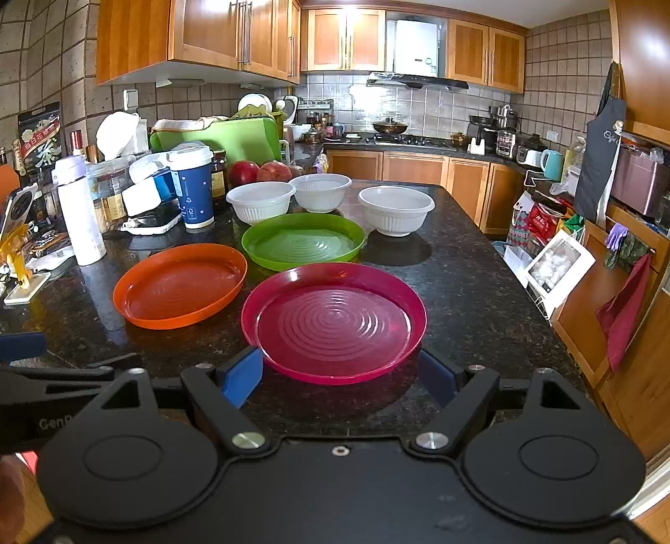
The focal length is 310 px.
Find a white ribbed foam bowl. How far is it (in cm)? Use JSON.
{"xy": [396, 210], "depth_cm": 47.6}
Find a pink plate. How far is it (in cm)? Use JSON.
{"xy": [326, 324], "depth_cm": 32.8}
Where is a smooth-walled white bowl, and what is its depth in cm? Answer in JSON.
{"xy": [319, 193], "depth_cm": 57.5}
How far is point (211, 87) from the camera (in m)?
1.59
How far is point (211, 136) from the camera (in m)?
0.79
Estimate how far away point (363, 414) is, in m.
0.23
